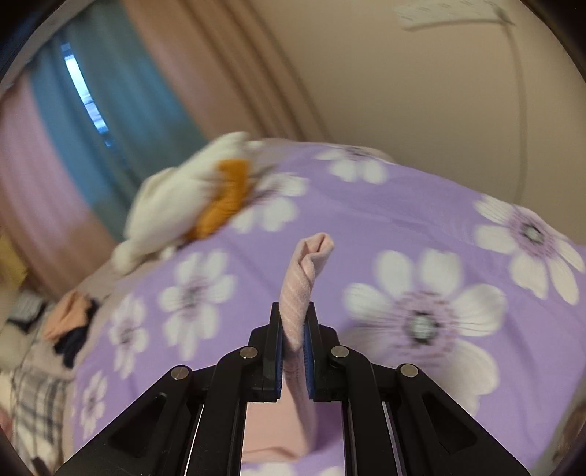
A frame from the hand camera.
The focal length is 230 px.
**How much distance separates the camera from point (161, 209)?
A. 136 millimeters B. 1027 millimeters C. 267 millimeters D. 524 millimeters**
D

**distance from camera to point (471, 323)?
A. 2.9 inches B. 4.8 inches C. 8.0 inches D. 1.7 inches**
C

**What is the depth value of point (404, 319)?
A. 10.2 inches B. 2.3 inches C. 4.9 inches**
A

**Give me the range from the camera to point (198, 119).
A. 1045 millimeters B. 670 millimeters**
A

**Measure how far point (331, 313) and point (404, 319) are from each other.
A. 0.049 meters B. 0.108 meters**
B

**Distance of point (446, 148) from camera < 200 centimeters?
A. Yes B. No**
A

